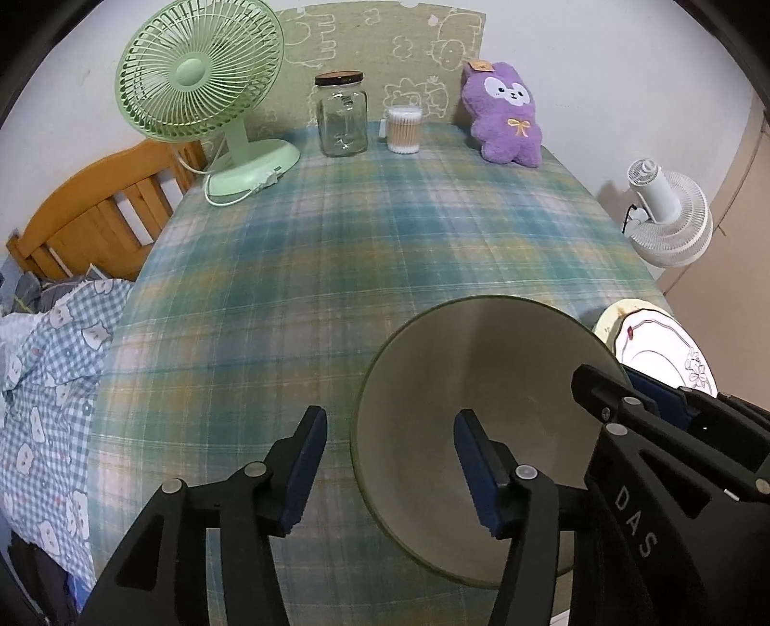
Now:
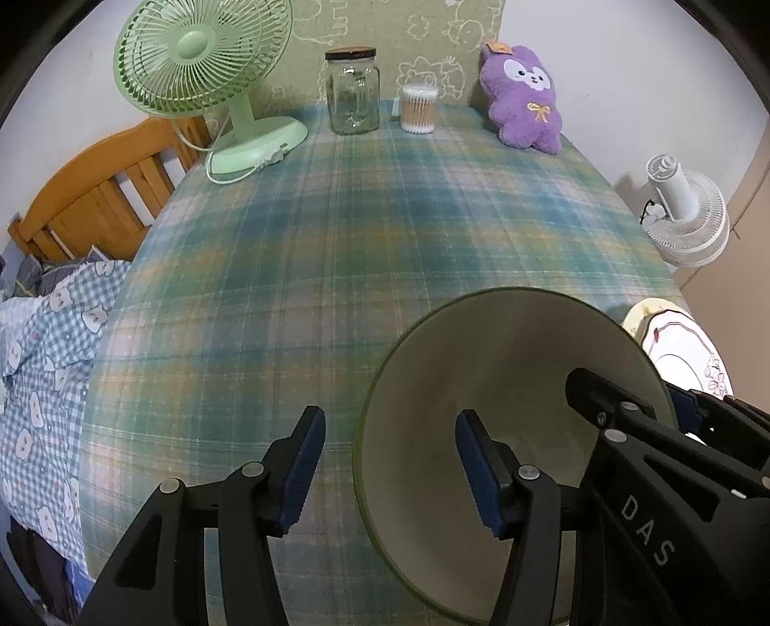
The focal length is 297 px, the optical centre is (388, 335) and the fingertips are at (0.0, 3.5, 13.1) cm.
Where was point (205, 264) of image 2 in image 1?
[207, 283]
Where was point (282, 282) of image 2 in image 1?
[281, 299]
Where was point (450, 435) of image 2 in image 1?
[444, 433]
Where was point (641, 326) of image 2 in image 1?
[614, 325]
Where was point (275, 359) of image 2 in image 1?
[277, 369]
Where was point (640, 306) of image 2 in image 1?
[614, 307]
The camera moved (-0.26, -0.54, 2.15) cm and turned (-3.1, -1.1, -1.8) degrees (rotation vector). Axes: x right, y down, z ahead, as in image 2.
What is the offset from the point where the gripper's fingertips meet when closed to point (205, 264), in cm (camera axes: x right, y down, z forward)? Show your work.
Match in image 1: (207, 283)
Lens distortion: too large to triangulate
Depth ≈ 24.4 cm
Right of the camera ≈ -18.0 cm
Down from the camera ≈ -6.9 cm
Offset = (right, down, depth) − fingertips = (-18.0, -6.9, 24.4) − (0.0, 3.5, 13.1) = (-18.0, -10.4, 11.3) cm
Would the fingertips close on that exact spot? no
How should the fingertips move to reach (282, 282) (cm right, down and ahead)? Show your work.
Match in image 1: (281, 299)
Lens distortion: small
Without the rotation = (281, 299) rotated by (3.1, 1.1, 1.8) degrees = (288, 280)
Shift in x = 288 − 282 = 6 px, too small to triangulate
Depth ≈ 23.3 cm
Right of the camera ≈ -8.9 cm
Down from the camera ≈ -4.4 cm
Offset = (right, down, depth) − fingertips = (-8.9, -4.4, 23.3) − (0.0, 3.5, 13.1) = (-8.9, -7.9, 10.2) cm
Would the fingertips close on that exact spot? no
